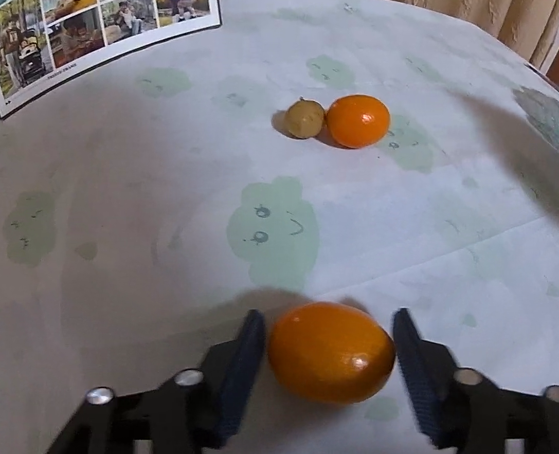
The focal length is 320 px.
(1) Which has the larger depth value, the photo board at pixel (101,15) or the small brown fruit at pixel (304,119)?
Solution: photo board
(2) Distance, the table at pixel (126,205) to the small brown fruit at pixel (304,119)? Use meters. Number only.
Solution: 0.118
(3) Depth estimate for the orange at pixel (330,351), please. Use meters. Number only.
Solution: 0.093
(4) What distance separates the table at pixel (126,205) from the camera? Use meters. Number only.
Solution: 0.165
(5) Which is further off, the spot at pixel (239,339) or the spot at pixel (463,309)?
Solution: spot at pixel (463,309)
